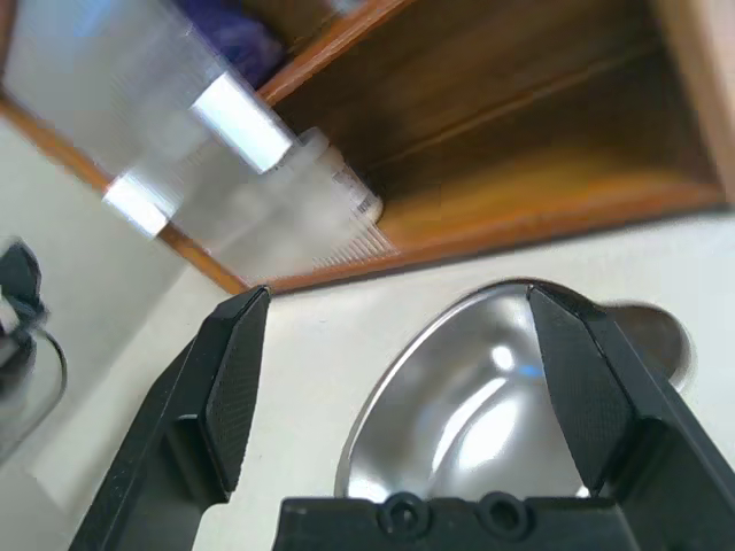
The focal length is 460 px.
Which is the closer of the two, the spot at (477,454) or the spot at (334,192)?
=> The spot at (477,454)
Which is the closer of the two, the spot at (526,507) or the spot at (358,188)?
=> The spot at (526,507)
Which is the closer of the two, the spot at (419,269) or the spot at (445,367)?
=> The spot at (445,367)
